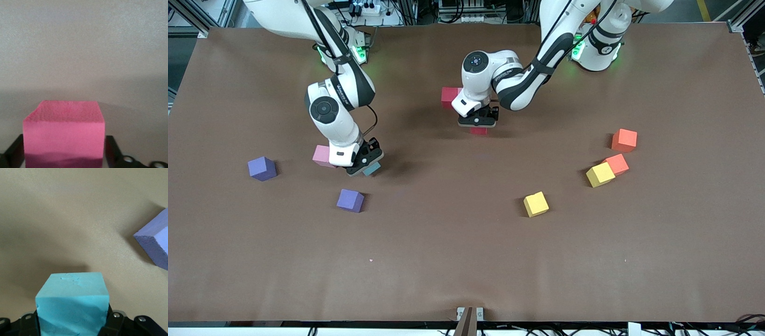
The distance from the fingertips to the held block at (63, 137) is 6.0 cm.
